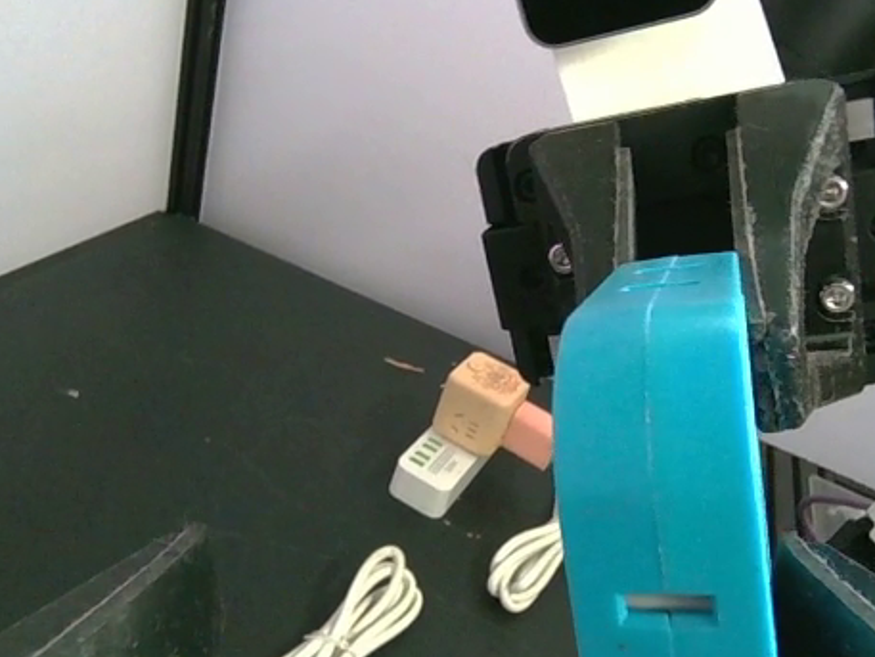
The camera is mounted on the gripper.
From the viewpoint of this photo, the white charger at (437, 468) is 59.6 cm away.
Width-wise, the white charger at (437, 468) comes in at 5.3 cm.
To fit around the tan cube at (483, 395), the fingers should spread 5.8 cm.
